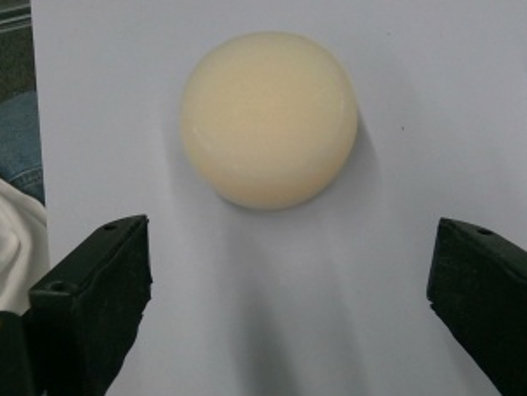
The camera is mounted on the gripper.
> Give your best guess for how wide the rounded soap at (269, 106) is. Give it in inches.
I'd put it at 2.4 inches.
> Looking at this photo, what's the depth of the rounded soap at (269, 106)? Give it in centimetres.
That's 12.8 centimetres.
